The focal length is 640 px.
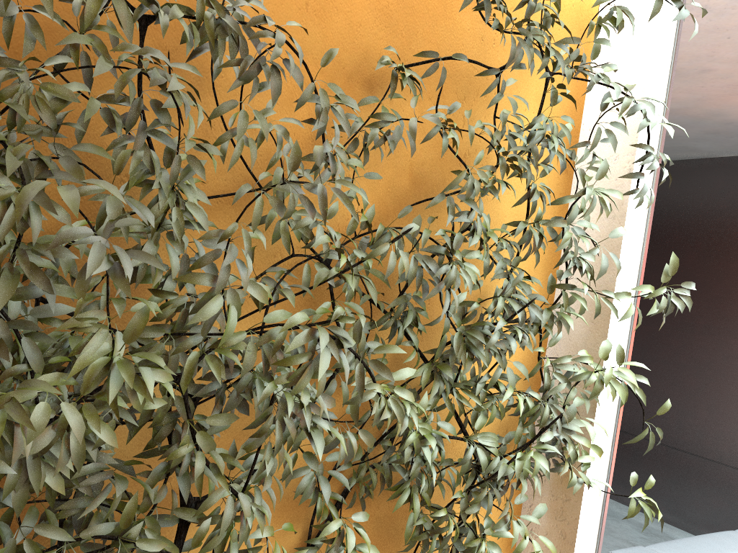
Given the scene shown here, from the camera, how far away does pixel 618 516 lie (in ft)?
16.9

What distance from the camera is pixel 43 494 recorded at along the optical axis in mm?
1478

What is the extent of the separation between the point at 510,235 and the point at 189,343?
3.43 feet

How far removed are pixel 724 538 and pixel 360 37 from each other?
8.96 feet

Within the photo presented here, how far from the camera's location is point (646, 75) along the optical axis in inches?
85.8

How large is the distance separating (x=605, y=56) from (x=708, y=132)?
277cm

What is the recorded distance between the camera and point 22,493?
111 centimetres

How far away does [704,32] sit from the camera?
304 centimetres

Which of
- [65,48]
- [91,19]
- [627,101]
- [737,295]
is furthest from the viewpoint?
[737,295]

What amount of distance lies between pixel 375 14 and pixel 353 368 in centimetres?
102

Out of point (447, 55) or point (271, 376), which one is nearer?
point (271, 376)

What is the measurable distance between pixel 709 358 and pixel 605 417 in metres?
3.41

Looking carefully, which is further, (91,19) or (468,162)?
(468,162)

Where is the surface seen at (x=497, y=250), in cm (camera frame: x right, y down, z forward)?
(39, -8, 193)

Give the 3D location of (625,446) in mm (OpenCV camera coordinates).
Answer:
(2228, 1482, 5557)

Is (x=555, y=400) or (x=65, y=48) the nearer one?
(x=65, y=48)

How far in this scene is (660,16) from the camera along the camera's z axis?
2.19 metres

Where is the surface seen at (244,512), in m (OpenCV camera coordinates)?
(-0.26, 0.49, 1.34)

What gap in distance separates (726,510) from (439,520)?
4010mm

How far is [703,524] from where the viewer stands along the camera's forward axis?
4933 millimetres

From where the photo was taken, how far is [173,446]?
1.37m

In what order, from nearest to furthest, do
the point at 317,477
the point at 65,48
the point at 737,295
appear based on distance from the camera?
the point at 65,48
the point at 317,477
the point at 737,295

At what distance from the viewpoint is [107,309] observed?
1.11 metres
